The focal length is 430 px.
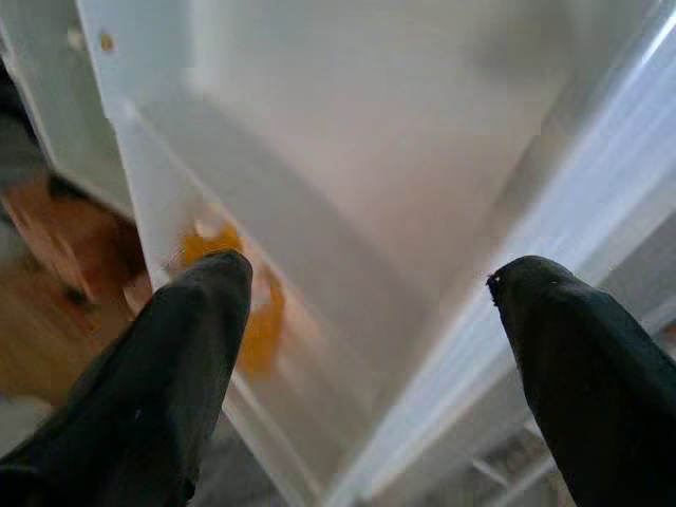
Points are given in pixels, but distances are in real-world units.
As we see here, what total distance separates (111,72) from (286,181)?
0.164 metres

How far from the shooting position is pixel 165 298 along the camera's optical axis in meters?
0.074

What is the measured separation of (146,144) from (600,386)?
0.407m

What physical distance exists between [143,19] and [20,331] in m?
0.815

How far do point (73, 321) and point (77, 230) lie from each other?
0.670 ft

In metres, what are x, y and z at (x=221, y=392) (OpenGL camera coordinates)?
(-0.024, -0.029, -0.085)

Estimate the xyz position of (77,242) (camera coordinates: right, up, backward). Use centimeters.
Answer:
(-50.7, 1.4, -81.7)

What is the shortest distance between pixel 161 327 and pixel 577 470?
7.4 centimetres

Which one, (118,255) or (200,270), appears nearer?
(200,270)

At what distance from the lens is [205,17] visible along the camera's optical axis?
33.1 centimetres

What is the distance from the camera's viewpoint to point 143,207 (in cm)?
43.1

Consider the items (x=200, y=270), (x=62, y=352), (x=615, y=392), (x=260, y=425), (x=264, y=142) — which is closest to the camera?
(x=615, y=392)

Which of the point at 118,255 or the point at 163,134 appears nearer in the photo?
the point at 163,134

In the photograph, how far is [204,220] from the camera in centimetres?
45.0

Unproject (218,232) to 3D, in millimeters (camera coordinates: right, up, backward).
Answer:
(-126, 17, -440)

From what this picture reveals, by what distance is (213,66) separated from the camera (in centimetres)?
35.1

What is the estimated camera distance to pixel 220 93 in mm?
360

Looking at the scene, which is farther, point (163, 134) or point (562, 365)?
point (163, 134)

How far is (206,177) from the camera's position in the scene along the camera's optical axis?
34.1 cm

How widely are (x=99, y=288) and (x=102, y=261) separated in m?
0.066

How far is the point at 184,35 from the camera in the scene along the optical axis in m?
0.346

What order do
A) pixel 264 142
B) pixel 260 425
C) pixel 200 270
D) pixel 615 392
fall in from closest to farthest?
pixel 615 392 → pixel 200 270 → pixel 264 142 → pixel 260 425

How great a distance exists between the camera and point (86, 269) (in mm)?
831
